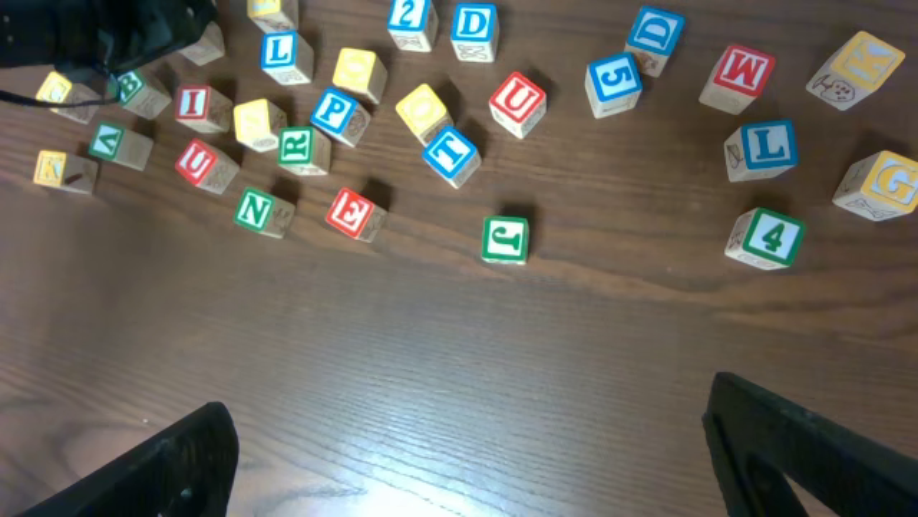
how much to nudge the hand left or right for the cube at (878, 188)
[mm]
Probably 256 mm right.

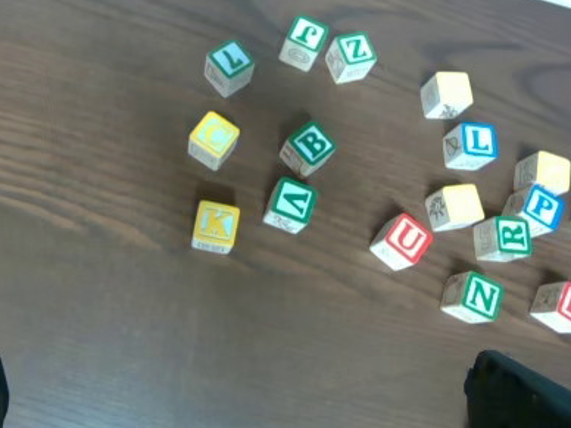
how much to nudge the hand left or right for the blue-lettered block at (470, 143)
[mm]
Probably 197 mm right.

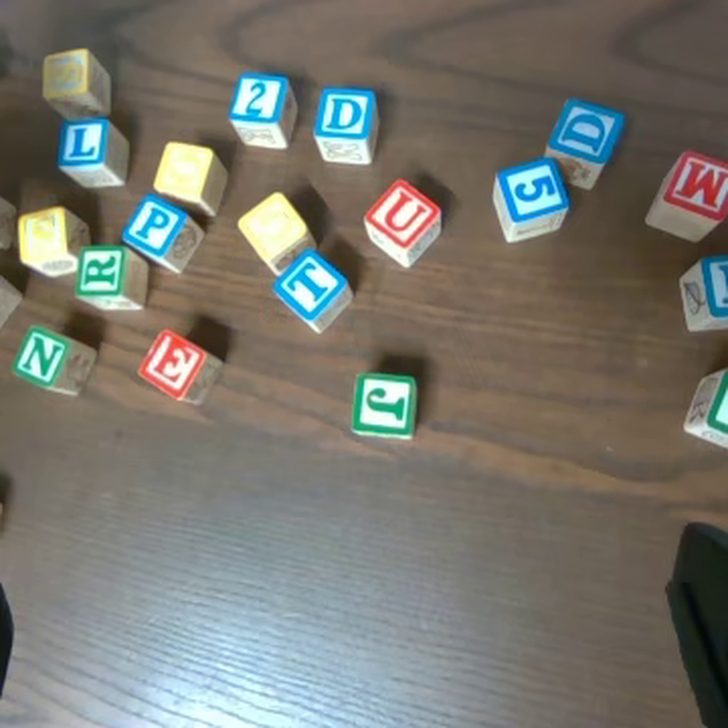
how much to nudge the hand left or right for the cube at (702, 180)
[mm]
Probably 188 mm right.

